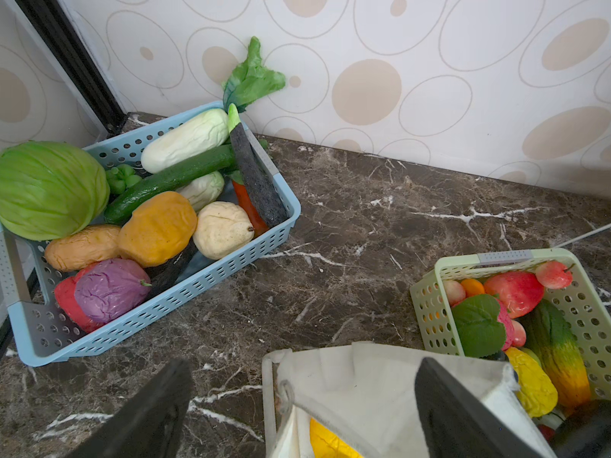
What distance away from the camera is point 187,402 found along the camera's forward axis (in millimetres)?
92

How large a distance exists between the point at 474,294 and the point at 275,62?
0.42m

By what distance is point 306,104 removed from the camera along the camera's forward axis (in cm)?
42.6

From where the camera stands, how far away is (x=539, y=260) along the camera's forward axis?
341mm

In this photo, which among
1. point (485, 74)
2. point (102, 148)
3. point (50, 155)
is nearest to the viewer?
point (50, 155)

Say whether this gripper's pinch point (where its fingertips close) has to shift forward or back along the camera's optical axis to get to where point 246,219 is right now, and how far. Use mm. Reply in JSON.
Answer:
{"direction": "forward", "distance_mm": 215}

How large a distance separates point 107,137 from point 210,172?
11.27 inches

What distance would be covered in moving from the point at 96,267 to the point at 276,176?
0.686 ft

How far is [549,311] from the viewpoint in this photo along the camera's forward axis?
350 mm

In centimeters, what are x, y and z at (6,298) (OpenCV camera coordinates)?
(-28.1, 6.1, 23.6)

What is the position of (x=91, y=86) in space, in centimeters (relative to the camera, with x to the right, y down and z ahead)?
(-34.0, -21.1, 40.1)

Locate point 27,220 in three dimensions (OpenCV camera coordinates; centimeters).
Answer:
(-26.8, -0.7, 24.2)

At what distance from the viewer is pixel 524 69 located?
1.146 ft

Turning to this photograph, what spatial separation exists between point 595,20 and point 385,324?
415mm

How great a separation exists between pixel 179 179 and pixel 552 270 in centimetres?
49.8

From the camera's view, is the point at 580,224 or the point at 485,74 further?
the point at 580,224

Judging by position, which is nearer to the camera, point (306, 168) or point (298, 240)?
point (298, 240)

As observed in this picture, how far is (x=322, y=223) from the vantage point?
408 mm

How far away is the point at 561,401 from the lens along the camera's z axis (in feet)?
1.05

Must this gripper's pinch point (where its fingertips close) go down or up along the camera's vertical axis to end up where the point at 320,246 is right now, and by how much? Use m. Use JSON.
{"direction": "up", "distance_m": 0.026}

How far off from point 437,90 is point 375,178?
15.1 cm

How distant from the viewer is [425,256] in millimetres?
408

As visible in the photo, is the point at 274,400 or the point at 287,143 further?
the point at 287,143

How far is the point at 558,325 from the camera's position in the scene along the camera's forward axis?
13.35 inches

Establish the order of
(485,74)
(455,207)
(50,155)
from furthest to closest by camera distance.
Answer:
1. (455,207)
2. (485,74)
3. (50,155)

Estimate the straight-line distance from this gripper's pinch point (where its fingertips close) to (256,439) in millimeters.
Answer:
263

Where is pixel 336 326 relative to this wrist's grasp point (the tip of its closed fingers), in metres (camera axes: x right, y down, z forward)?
(0.044, 0.073, 0.254)
